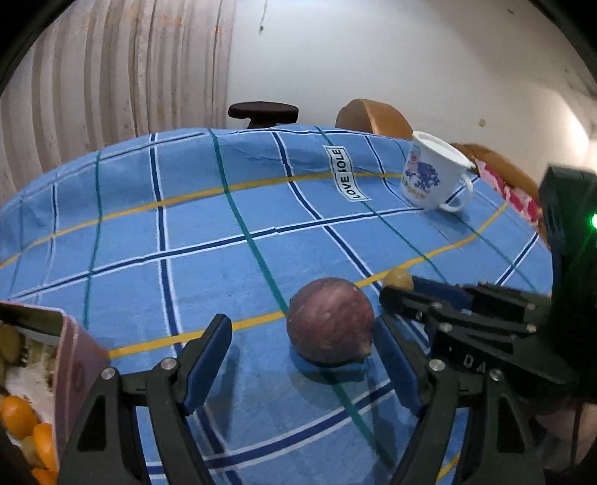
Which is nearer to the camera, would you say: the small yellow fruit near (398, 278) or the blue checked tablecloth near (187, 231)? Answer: the small yellow fruit
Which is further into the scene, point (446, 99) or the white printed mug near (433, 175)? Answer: point (446, 99)
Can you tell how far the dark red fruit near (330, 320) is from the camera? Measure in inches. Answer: 4.2in
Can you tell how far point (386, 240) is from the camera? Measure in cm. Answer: 22.5cm
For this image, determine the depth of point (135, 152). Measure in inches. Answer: 7.7in
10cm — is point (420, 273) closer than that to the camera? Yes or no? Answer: no
